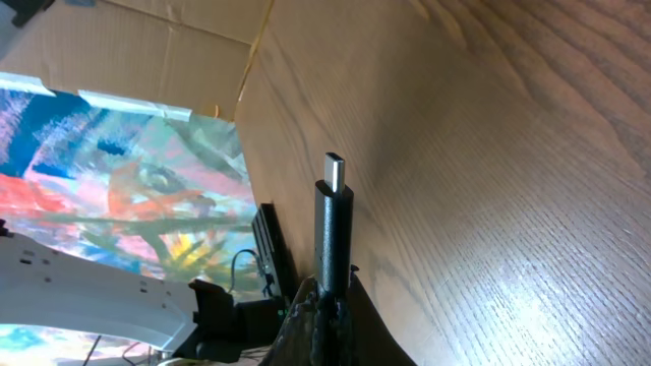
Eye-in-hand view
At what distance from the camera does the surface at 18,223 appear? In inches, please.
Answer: The surface at 18,223 sits about 34.4 inches away.
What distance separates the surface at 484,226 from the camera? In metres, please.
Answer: It's roughly 0.252 metres from the lens.
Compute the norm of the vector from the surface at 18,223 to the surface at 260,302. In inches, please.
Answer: About 33.0 inches, straight-line.
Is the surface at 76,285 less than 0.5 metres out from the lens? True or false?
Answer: true
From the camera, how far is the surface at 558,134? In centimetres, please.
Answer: It's 21.4 centimetres away.
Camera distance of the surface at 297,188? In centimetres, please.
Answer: Around 51.8 centimetres.
